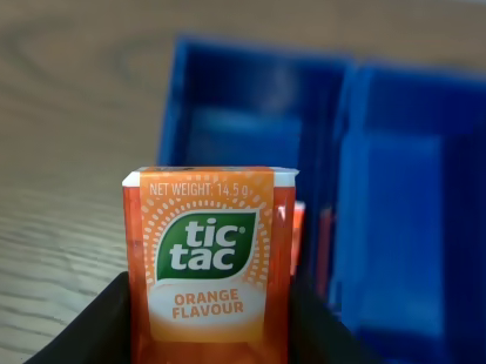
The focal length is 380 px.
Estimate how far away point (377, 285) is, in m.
0.25
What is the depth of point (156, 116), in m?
0.28
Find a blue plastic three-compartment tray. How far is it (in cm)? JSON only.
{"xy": [436, 153], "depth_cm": 27.1}
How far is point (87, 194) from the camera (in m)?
0.27
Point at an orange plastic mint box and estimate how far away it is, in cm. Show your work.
Location: (208, 215)
Edge pixels: (129, 267), (289, 267)
Size in the image = 289 − 129 = 160 px
Physical size ≈ 3.2 cm
Depth = focal length × physical size / size in the image = 380 × 3.2 / 160 = 7.6 cm
